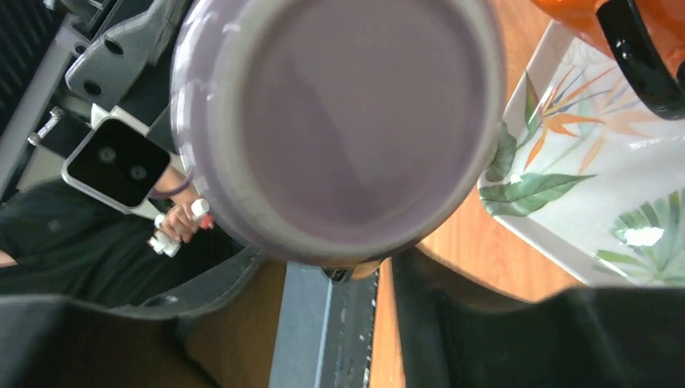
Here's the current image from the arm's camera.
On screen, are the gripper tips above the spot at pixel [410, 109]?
No.
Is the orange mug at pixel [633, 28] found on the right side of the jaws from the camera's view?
Yes.
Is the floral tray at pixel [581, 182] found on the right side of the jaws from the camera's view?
Yes.
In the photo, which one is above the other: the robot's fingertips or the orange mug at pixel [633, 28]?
The orange mug at pixel [633, 28].
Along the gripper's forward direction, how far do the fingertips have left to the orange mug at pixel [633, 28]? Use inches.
2.5 inches.
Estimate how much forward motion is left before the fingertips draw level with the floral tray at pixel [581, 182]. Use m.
0.060 metres.
